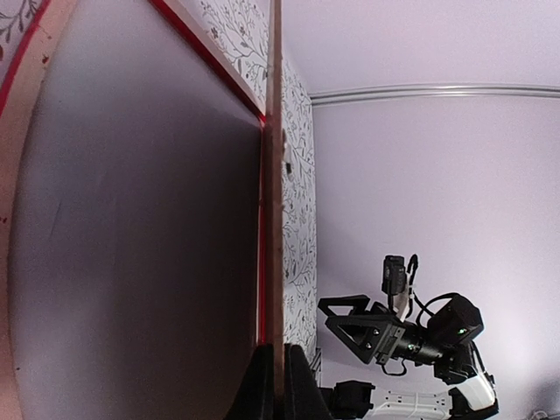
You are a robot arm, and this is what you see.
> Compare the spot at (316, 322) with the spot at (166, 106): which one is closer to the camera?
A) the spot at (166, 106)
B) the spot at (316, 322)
A)
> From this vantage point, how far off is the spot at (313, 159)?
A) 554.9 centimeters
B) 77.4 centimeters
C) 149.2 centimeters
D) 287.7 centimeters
B)
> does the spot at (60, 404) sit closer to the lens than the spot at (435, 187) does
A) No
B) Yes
B)
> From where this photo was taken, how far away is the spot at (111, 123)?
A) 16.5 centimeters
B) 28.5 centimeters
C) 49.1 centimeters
A)
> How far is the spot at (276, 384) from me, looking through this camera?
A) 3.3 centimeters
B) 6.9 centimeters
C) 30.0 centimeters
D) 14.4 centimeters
B)
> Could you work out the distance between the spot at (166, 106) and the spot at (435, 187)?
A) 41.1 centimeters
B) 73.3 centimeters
B)
